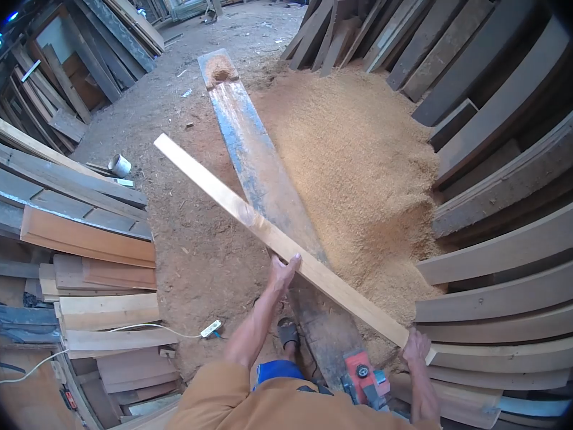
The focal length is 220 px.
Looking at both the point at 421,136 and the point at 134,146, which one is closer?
the point at 421,136

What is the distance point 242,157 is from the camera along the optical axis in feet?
2.81

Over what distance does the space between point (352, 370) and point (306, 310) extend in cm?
27.2

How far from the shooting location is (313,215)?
3.168 ft

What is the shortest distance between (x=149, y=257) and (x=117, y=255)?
0.26 metres

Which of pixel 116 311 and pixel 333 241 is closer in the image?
pixel 333 241

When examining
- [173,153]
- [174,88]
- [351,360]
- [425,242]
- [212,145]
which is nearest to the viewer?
[351,360]

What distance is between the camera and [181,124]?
186.2 centimetres

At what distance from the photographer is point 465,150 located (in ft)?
1.98

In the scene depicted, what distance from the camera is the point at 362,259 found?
875mm

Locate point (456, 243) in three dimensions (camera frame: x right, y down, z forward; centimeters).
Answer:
(74.5, 12.1, 74.9)

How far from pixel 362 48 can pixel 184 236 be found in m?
1.67

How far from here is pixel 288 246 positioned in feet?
2.11

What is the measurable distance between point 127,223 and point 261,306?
133.3cm

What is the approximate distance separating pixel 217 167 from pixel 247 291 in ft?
3.10

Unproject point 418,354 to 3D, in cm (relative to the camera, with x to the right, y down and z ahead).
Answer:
(38.9, 40.4, 46.2)

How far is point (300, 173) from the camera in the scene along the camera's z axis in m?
1.06

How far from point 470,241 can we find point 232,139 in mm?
1109

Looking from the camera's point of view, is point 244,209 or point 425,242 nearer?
point 244,209

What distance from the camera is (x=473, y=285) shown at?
0.67 m

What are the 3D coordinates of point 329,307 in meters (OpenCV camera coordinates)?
(0.146, 0.311, 0.690)

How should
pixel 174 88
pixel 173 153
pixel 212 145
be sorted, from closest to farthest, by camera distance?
pixel 173 153 → pixel 212 145 → pixel 174 88

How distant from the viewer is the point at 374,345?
955 mm
